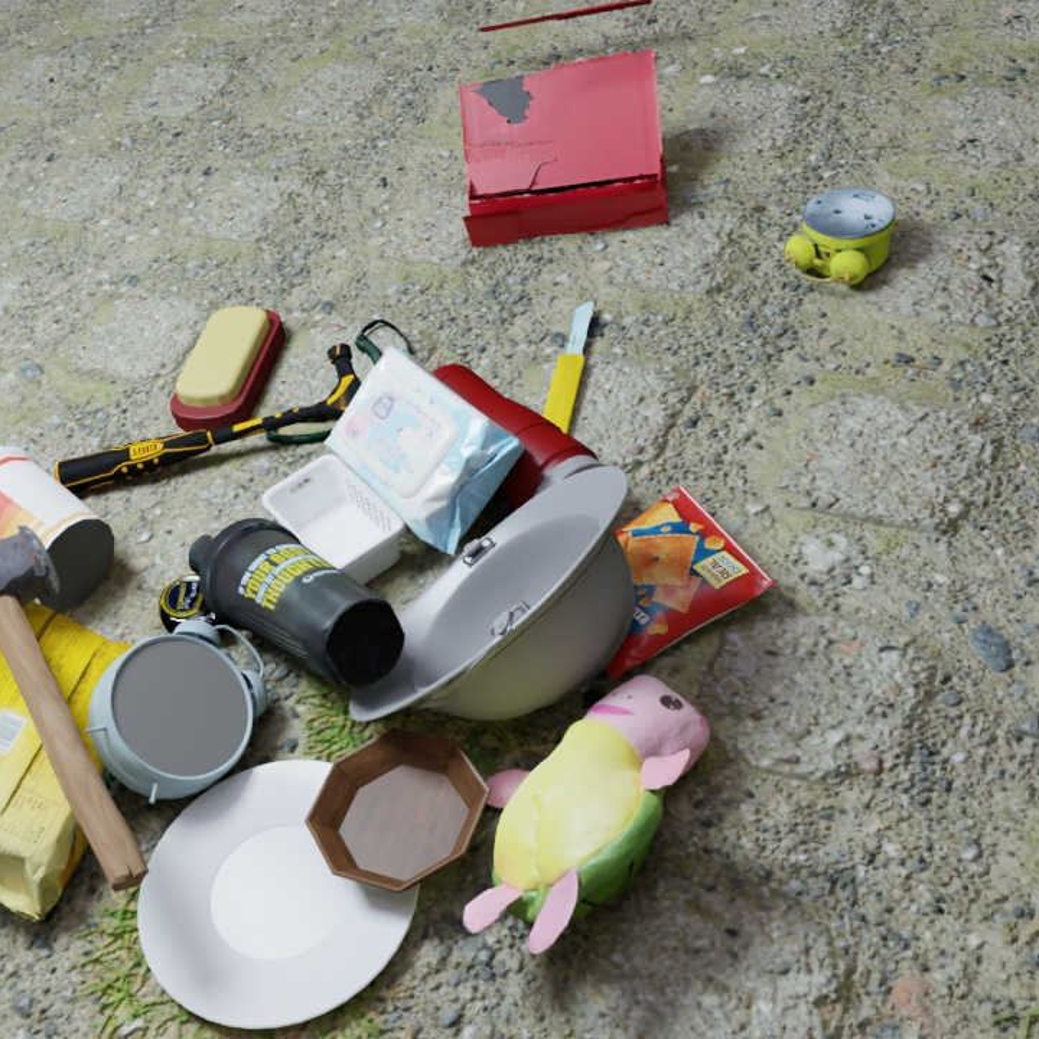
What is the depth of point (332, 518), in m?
1.139
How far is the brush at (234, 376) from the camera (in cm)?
137.1
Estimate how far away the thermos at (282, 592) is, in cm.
105.6
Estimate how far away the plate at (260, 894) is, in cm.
95.3
